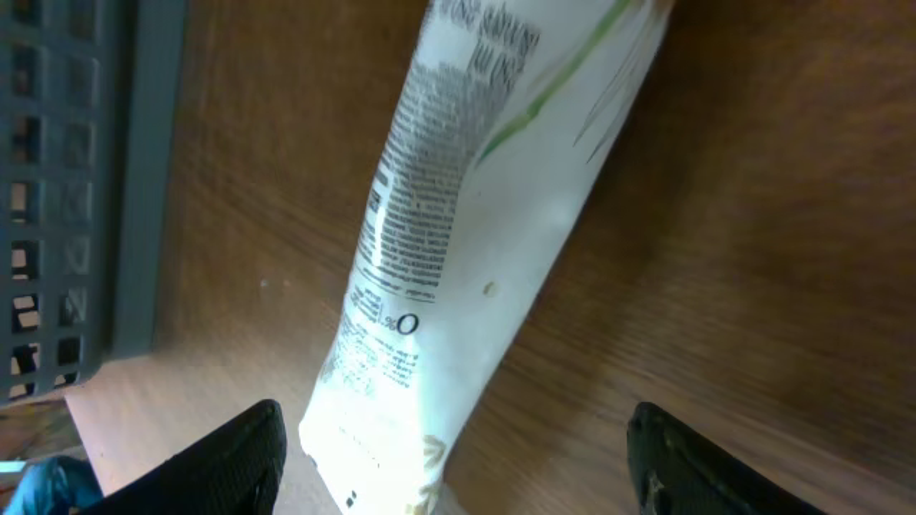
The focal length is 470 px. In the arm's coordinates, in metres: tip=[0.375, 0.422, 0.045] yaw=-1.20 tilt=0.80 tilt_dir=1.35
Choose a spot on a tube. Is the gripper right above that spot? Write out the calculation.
Tube: pixel (530, 66)
Where the gripper would land: (567, 376)
Error right in the picture ≈ 0.014 m, ignoring height (the point only appears left of the landing spot because of the viewpoint)
Error up in the picture ≈ 0.072 m
Picture right, in the arm's axes = (cos(yaw), sin(yaw)) = (cos(-1.20), sin(-1.20)) = (0.362, -0.932)
Picture up, in the arm's axes = (-sin(yaw), cos(yaw)) = (0.932, 0.362)
Move = error right * picture right + error up * picture up = 0.014 * (0.362, -0.932) + 0.072 * (0.932, 0.362) = (0.072, 0.013) m
New position = tip + move = (0.375, 0.422) + (0.072, 0.013) = (0.447, 0.435) m
Distance to move = sqrt(0.072^2 + 0.013^2) = 0.073 m
Lined up (within 0.02 m)? 0.073 >= 0.02, so no
